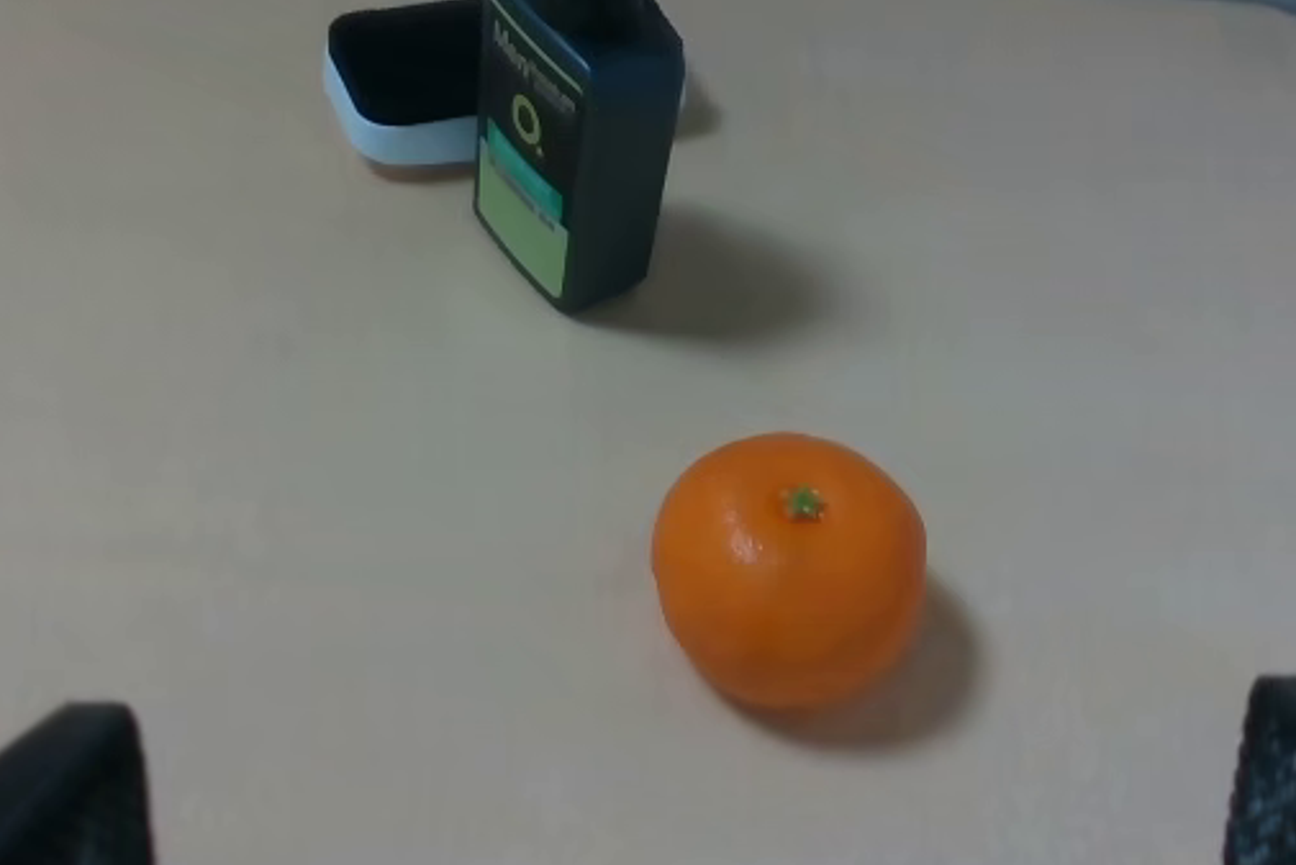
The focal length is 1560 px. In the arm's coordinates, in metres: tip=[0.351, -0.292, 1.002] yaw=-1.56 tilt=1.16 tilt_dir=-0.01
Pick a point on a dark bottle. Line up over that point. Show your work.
Dark bottle: at (583, 55)
Where the gripper would land: below the picture
Error right in the picture ≈ -0.003 m
Error up in the picture ≈ 0.323 m
Picture right, in the arm's axes = (cos(yaw), sin(yaw)) = (cos(-1.56), sin(-1.56)) = (0.011, -1.000)
Picture up, in the arm's axes = (-sin(yaw), cos(yaw)) = (1.000, 0.011)
Move = error right × picture right + error up × picture up = -0.003 × (0.011, -1.000) + 0.323 × (1.000, 0.011) = (0.323, 0.007) m
New position = tip + move = (0.351, -0.292) + (0.323, 0.007) = (0.674, -0.285) m
Distance to move = √(0.323² + 0.007²) = 0.323 m
Lined up before the move (within 0.02 m)? 0.323 ≥ 0.02, so no
